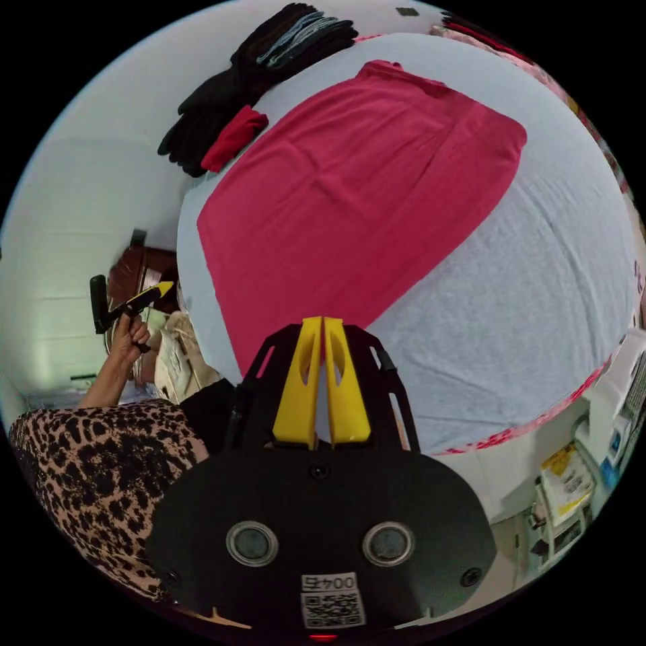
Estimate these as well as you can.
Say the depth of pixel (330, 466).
Roughly 2 in

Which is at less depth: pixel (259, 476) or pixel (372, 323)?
Pixel (259, 476)

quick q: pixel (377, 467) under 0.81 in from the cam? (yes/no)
No

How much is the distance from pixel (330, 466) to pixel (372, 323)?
Roughly 9 in

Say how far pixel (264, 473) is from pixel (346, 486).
Roughly 1 in

